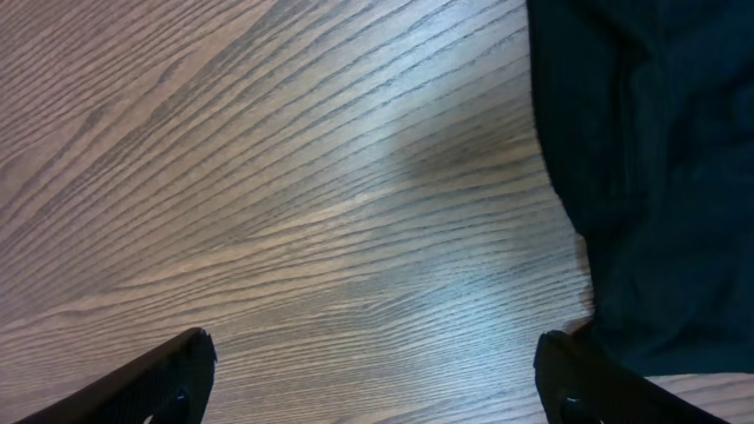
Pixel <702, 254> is two centimetres above the table.
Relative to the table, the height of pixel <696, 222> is two centimetres.
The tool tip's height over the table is fourteen centimetres.
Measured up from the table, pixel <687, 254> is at two centimetres.
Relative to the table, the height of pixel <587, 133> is two centimetres.
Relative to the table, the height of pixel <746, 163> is two centimetres.
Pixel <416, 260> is zero centimetres above the table.
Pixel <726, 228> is two centimetres above the table.
